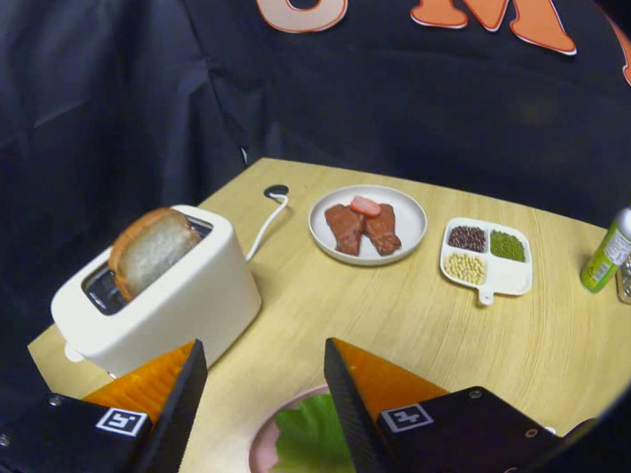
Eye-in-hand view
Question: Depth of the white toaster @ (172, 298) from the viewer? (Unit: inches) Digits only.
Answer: 8.9

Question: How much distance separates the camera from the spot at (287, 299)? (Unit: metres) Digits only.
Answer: 0.405

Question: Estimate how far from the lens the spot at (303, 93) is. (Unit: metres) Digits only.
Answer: 0.777

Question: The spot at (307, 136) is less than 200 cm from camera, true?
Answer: yes

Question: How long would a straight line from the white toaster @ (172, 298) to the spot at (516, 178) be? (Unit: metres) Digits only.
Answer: 0.705

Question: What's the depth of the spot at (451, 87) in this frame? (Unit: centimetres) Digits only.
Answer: 50.7

